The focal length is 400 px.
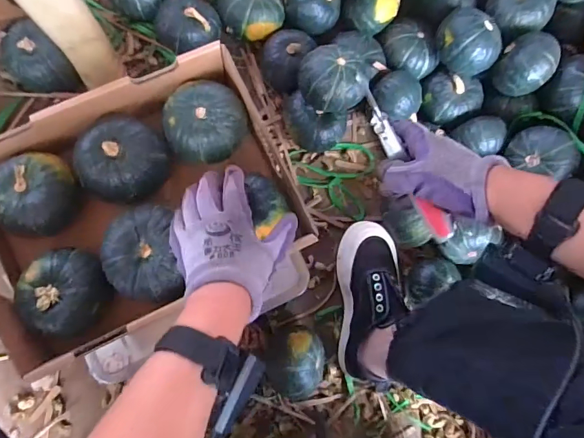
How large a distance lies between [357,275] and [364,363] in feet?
0.390

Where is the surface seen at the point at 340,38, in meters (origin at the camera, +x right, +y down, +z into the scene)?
(0.074, -0.278, 0.619)

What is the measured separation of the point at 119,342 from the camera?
49.9cm

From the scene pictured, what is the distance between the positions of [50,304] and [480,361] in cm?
44.8

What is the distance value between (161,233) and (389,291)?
0.306 metres

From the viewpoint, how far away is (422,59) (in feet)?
1.984

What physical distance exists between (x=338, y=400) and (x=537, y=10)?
2.079ft

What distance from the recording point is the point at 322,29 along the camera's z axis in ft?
2.014

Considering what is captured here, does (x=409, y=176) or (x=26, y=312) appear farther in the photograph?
(x=26, y=312)

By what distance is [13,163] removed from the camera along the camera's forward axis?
443 mm

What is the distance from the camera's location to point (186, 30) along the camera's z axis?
57.1cm

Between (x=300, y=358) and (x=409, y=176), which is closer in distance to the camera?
(x=409, y=176)

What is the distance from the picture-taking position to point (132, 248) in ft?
1.435

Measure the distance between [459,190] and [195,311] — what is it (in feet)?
0.803

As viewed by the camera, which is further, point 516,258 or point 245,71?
point 245,71

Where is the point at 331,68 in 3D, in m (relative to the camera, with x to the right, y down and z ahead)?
(0.052, -0.197, 0.524)

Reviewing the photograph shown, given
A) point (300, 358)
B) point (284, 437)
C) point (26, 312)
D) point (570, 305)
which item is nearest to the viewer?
point (570, 305)

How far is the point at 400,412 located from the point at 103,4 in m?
0.787

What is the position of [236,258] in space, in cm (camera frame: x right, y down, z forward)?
(-4.9, 3.5, 35.3)

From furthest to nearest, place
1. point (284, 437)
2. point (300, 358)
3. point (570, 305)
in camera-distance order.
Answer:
1. point (284, 437)
2. point (300, 358)
3. point (570, 305)

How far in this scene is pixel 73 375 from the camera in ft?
1.887

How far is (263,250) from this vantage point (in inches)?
14.61

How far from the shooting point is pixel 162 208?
0.456 metres
